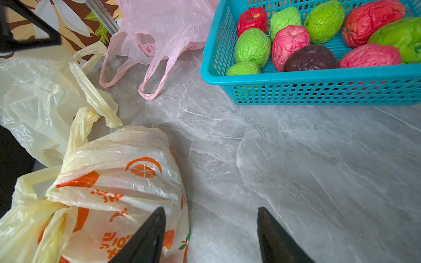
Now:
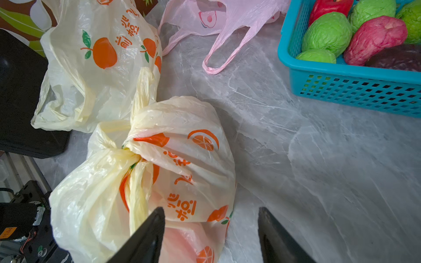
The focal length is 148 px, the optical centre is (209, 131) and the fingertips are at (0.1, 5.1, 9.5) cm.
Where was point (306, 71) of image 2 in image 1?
[228, 85]
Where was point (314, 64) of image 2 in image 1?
[233, 77]
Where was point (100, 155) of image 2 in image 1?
[11, 212]
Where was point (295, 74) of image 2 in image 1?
[223, 88]
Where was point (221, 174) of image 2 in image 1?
[162, 199]
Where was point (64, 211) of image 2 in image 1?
out of view
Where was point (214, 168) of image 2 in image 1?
[153, 195]
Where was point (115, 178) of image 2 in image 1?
[23, 234]
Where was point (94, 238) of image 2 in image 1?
out of view
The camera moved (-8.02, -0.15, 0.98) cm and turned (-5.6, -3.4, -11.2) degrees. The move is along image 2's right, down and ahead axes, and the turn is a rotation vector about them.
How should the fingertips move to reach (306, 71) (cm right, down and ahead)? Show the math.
Same point in image 1: (228, 85)
Lens distortion: small
With the camera's turn undone = (228, 85) rotated by (5.6, 3.4, 11.2) degrees = (248, 74)
Disparity in x = 248 − 306 = -58 px
Pixels from centre = 248 − 209 = 39 px
Depth = (focal length × move right − pixels from centre × move ahead) / disparity = (148 × (-8.02) − 39 × 0.98) / (-58) = (-1186.96 − 38.22) / (-58) = -1225.18 / (-58) = 21.1 cm
Right of the camera ≈ 13.8 cm
Down from the camera ≈ -8.0 cm
From the fingertips = (right, down, depth) − fingertips = (13.8, -8.0, 21.1) − (0.1, 5.1, 9.5) = (13.7, -13.1, 11.6) cm
Would closing now pinch that exact spot? no
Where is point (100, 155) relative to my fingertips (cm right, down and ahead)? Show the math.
Same point in image 1: (11, 212)
Lens distortion: small
With the camera's turn undone = (11, 212) rotated by (5.6, 3.4, 11.2) degrees = (30, 155)
Disparity in x = 30 − 100 = -70 px
Pixels from centre = 30 − 209 = -179 px
Depth = (focal length × move right − pixels from centre × move ahead) / disparity = (148 × (-8.02) − (-179) × 0.98) / (-70) = (-1186.96 − (-175.42)) / (-70) = -1011.54 / (-70) = 14.5 cm
Right of the camera ≈ -10.6 cm
Down from the camera ≈ 2.2 cm
From the fingertips = (right, down, depth) − fingertips = (-10.6, 2.2, 14.5) − (0.1, 5.1, 9.5) = (-10.7, -2.9, 5.0) cm
Would closing now pinch that exact spot? no
